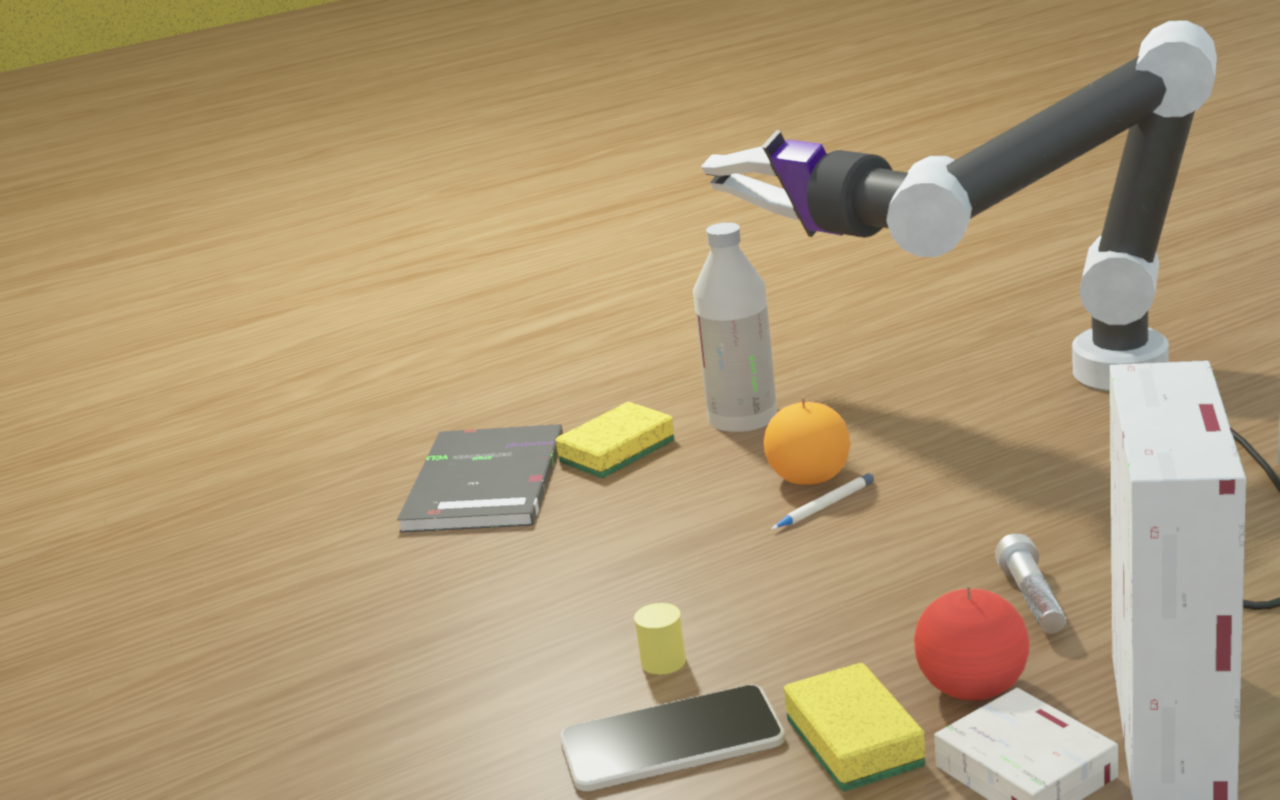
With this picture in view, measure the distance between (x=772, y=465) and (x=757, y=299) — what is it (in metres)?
0.17

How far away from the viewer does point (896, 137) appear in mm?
2414

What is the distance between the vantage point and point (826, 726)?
1142 mm

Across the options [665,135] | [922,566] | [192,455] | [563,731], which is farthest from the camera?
[665,135]

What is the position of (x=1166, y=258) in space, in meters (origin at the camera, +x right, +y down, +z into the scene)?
(0.570, -0.153, 1.890)

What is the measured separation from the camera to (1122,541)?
1.08 metres

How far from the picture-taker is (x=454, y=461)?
1610 mm

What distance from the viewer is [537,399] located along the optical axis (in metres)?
1.75

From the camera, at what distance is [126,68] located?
11.350 feet

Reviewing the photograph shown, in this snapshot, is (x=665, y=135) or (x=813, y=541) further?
(x=665, y=135)

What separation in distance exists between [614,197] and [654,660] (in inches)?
45.21

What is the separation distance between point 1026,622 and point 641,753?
1.015 feet

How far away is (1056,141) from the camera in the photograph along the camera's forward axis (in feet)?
4.80

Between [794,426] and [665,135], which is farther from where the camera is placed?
[665,135]

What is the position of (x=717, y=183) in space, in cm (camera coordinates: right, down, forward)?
(7.4, -20.7, 166.8)

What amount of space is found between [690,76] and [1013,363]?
1.30 metres

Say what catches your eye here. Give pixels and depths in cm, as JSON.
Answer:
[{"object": "bottle", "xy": [734, 336], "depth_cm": 158.5}, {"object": "phone", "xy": [670, 737], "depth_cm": 118.6}]

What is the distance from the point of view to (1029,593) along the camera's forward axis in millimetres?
1274
